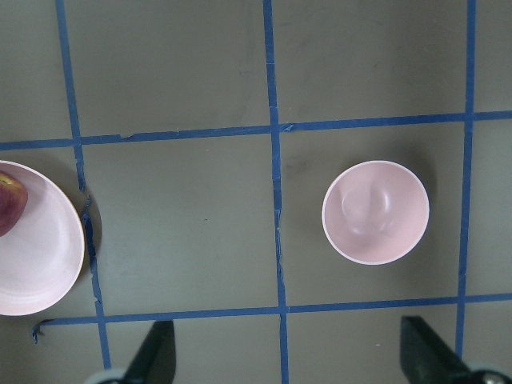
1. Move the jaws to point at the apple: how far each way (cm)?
28.9 cm to the left; 3.3 cm up
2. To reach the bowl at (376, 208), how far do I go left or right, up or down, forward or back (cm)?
13.2 cm to the right; 0.8 cm up; 30.3 cm forward
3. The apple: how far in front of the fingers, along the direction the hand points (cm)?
25.7 cm
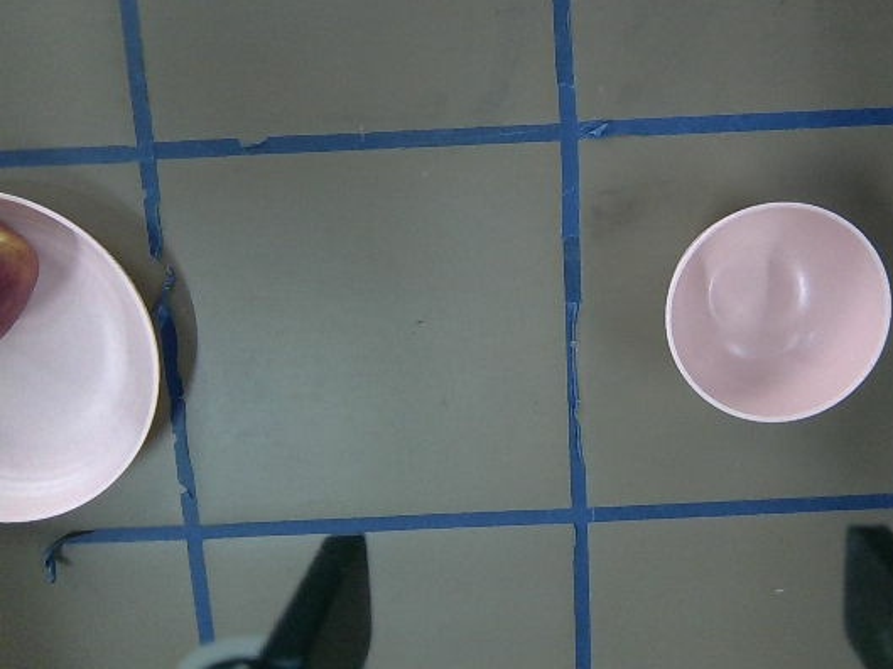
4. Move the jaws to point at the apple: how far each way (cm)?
29.6 cm to the left; 3.7 cm up
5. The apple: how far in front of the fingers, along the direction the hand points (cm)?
25.9 cm
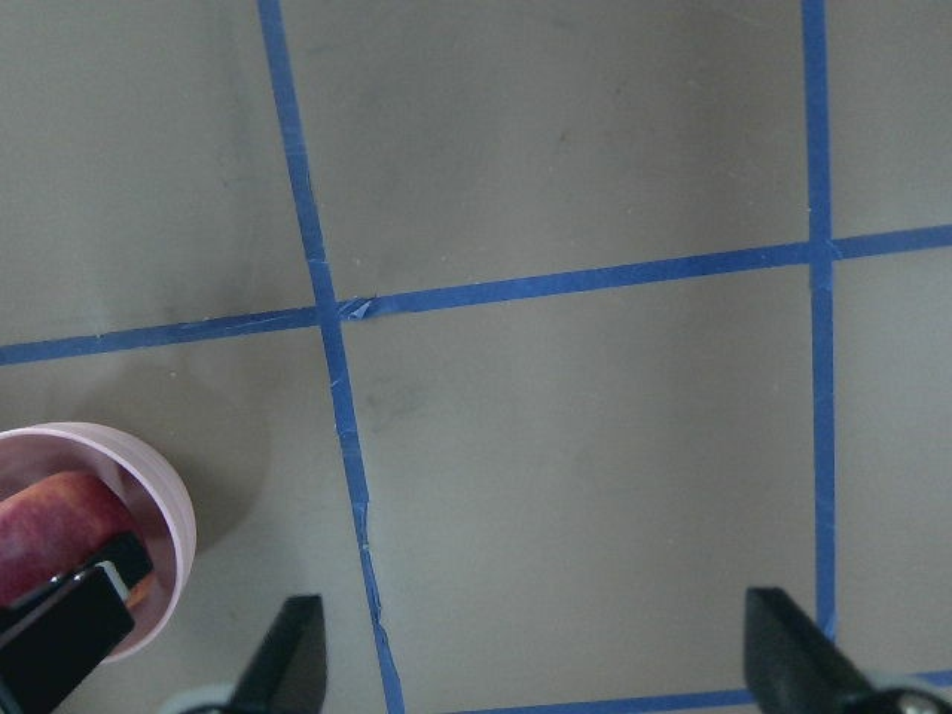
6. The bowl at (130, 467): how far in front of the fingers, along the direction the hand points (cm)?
13.6 cm
